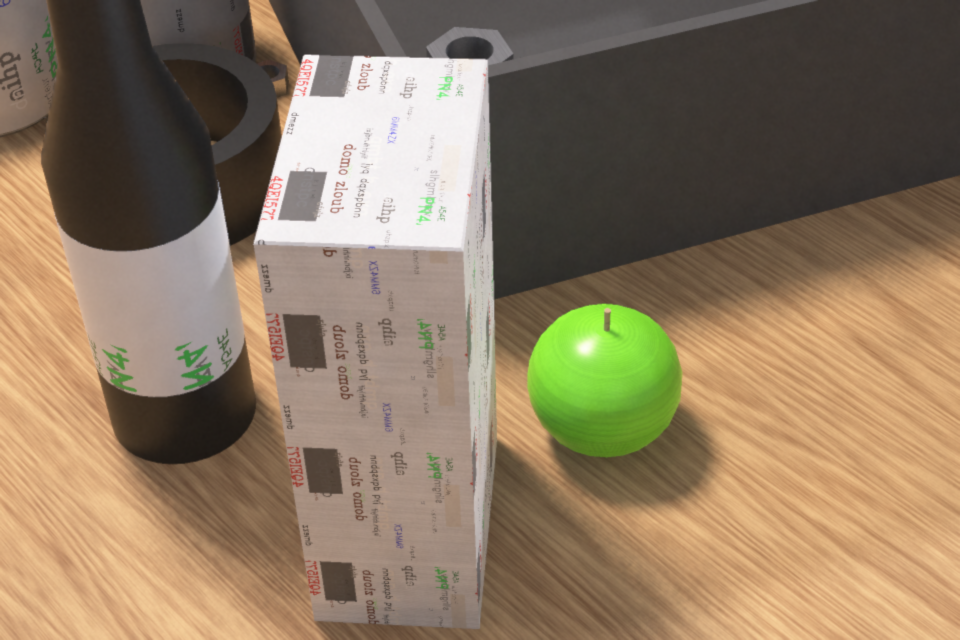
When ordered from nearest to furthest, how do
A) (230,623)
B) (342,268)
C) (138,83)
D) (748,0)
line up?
(342,268) → (138,83) → (230,623) → (748,0)

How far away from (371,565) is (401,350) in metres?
0.11

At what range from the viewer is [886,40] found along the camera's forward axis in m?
0.70

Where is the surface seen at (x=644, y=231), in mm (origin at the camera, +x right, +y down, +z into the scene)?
(73, -39, 727)

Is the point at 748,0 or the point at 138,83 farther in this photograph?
the point at 748,0

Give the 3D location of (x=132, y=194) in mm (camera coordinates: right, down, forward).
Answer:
(-119, -43, 562)

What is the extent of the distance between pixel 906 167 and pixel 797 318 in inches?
4.14

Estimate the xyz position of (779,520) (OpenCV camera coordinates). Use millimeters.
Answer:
(115, 77, 631)

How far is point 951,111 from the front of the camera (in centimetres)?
74.5

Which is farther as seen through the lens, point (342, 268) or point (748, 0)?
point (748, 0)

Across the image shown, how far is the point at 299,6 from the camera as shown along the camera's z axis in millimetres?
810

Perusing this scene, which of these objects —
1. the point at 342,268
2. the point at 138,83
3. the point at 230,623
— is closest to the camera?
the point at 342,268

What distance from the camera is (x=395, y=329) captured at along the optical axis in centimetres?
49.2

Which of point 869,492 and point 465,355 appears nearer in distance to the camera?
point 465,355

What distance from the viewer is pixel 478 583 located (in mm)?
584

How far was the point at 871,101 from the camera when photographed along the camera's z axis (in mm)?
723

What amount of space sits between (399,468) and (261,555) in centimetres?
11.2

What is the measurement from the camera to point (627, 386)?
0.62 m

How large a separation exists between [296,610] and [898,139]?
1.147ft

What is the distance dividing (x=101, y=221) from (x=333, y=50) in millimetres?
216

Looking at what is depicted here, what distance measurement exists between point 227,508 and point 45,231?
0.20 metres

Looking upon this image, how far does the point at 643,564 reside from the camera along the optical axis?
0.62 metres

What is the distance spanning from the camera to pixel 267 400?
2.240 ft
